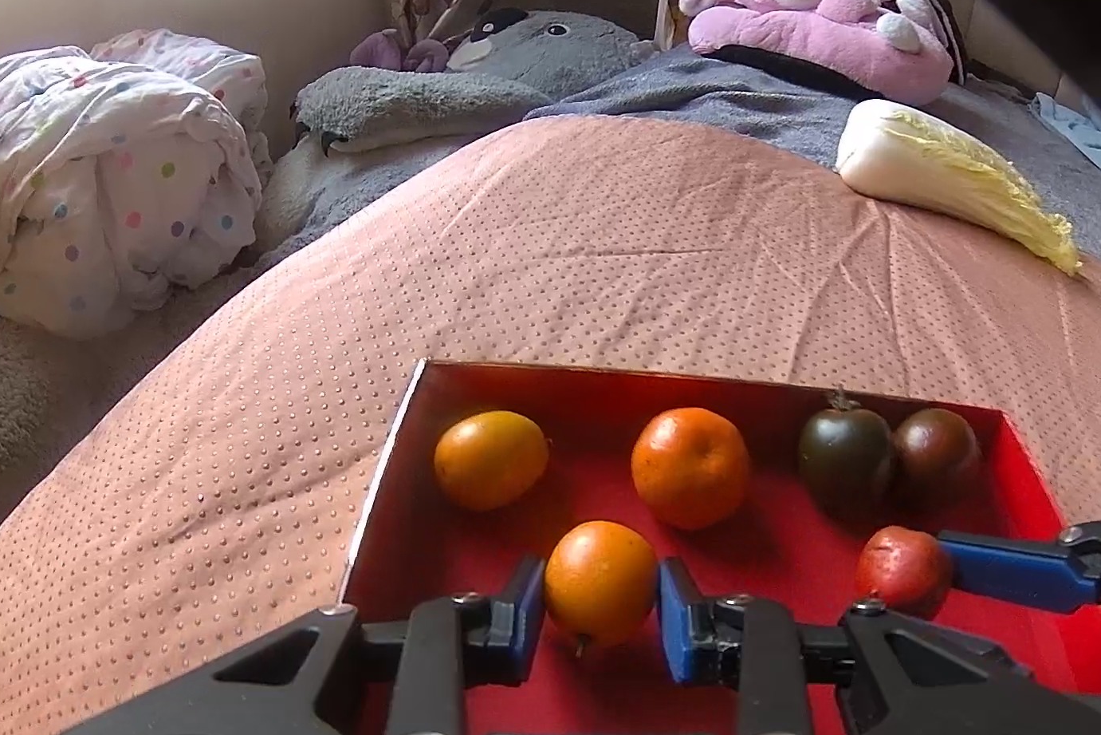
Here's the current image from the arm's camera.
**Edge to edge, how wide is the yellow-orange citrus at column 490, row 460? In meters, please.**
0.039 m

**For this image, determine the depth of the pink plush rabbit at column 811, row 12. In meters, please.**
0.623 m

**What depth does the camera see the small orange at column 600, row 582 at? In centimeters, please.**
14.3 cm

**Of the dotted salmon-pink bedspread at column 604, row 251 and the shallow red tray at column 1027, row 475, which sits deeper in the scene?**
The dotted salmon-pink bedspread

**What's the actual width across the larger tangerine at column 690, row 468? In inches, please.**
1.5 in

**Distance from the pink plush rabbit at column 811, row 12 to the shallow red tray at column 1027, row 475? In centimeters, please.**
73.2 cm

